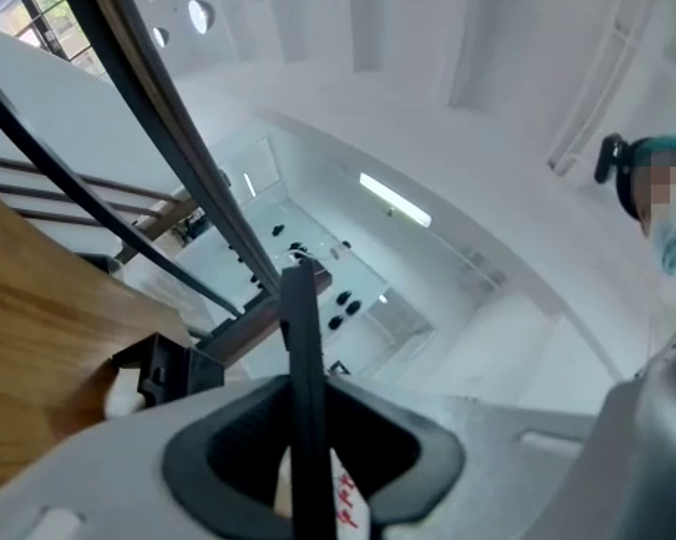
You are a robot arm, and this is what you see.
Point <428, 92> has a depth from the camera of 2.23m.
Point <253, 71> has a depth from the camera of 3.04m.
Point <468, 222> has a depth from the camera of 1.41m.
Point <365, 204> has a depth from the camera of 4.02m.
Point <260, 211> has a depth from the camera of 3.88m.
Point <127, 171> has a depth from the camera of 1.15m.
